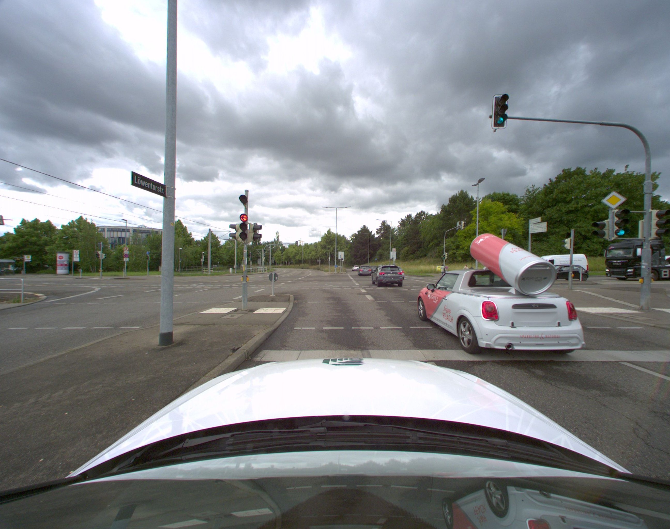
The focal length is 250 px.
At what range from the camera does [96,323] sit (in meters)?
6.72

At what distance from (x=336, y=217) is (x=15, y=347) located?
130 ft

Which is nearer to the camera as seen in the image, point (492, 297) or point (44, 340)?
point (492, 297)

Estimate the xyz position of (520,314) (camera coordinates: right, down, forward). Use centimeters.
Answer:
(258, 72, 358)

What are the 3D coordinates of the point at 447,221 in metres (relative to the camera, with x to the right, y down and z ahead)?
(23.25, -8.90, 54.01)

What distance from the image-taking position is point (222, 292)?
14.4 m

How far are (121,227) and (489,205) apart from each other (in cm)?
9081

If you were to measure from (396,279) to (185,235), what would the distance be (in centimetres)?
6270

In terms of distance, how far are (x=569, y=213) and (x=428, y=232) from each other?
25347 mm

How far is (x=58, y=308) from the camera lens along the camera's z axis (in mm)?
9130

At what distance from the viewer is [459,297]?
4.62 metres

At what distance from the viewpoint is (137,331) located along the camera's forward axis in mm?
5423

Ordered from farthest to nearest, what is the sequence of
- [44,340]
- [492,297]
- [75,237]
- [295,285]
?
[75,237] > [295,285] > [44,340] > [492,297]

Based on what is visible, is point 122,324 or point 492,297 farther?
point 122,324

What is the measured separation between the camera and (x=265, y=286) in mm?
17858

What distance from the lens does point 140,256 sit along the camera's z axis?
1792 inches

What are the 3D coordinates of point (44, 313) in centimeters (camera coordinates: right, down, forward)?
(-974, 164, 828)

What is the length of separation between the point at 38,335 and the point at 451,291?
8.98 meters

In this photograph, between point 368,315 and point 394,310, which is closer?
point 368,315

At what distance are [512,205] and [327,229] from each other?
4242cm

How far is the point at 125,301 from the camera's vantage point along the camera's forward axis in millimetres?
10871

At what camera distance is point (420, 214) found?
228 ft

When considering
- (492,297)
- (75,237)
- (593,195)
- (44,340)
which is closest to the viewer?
(492,297)
